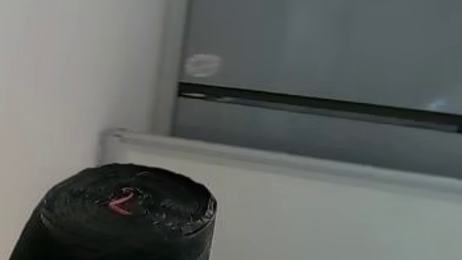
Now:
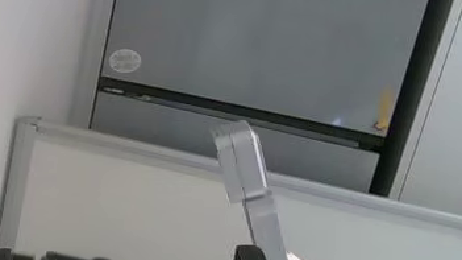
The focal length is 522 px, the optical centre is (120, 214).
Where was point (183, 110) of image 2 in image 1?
[265, 108]
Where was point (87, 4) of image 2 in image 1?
[163, 14]
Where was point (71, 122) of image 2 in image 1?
[153, 129]
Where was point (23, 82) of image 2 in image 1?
[106, 96]
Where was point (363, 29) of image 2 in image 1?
[455, 6]
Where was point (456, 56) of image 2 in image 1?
out of view
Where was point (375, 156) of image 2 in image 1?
out of view
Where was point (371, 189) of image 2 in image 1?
out of view
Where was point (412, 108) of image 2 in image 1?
out of view
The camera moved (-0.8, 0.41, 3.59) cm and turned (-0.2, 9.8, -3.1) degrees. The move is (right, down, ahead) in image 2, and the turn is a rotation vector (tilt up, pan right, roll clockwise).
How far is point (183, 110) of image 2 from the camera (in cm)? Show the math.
Match in image 1: (265, 108)
Lens distortion: small
With the camera's turn undone = (265, 108) rotated by (0.2, -9.8, 3.1) degrees = (178, 115)
Disparity in x = 178 − 183 = -5 px, too small to triangulate
Depth by eye ≈ 116.7 cm
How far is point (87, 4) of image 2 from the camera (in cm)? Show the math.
Match in image 1: (163, 14)
Lens distortion: small
With the camera's turn undone = (163, 14) rotated by (0.2, -9.8, 3.1) degrees = (84, 12)
Disparity in y = 12 − 4 = 8 px, too small to triangulate
Depth by eye ≈ 105.8 cm
